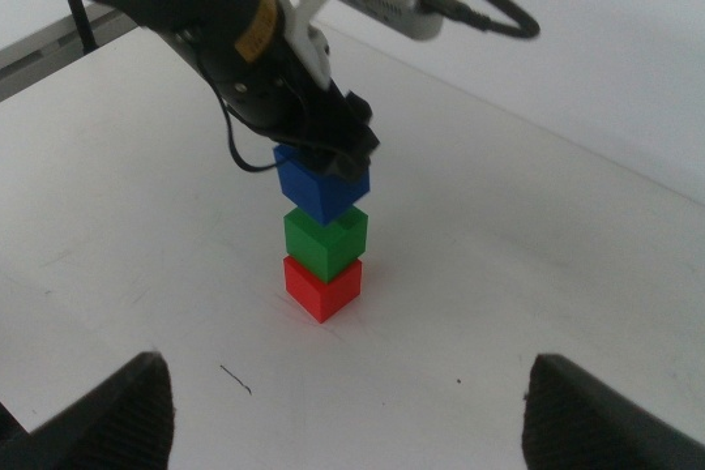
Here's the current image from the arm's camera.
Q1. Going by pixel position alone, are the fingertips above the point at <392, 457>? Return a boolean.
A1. true

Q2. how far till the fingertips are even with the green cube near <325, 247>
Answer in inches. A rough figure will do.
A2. 13

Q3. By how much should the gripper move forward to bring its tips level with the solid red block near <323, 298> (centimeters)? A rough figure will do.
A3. 36

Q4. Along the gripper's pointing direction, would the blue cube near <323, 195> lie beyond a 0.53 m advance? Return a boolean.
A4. false

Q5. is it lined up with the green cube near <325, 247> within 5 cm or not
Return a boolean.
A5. false

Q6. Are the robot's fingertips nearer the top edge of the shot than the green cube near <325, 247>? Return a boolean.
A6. false

